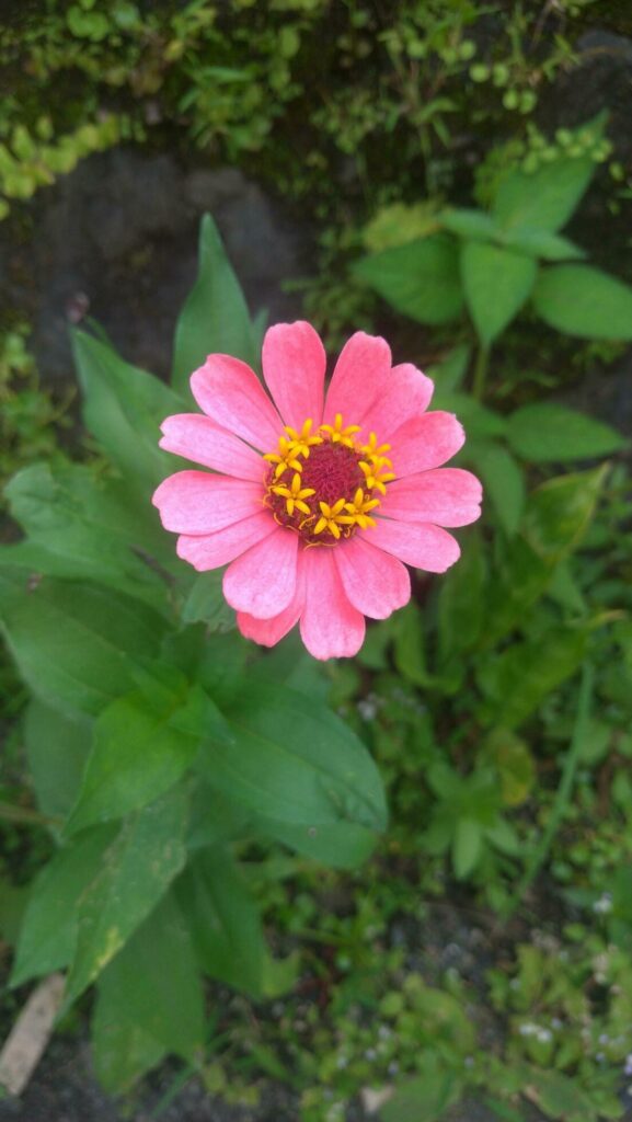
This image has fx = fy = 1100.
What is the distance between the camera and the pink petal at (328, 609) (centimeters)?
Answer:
Somewhere near 19.5 centimeters.
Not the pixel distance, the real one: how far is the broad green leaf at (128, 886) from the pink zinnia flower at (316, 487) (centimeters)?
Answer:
Roughly 9.0 centimeters in a straight line.
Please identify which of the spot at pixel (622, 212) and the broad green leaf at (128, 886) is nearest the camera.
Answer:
The closer one is the broad green leaf at (128, 886).
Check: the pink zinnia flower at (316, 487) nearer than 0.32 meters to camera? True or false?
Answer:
true
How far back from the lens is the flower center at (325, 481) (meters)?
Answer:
It's roughly 0.202 meters from the lens.
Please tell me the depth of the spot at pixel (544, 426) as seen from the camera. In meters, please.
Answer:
Somewhere near 0.298 meters.
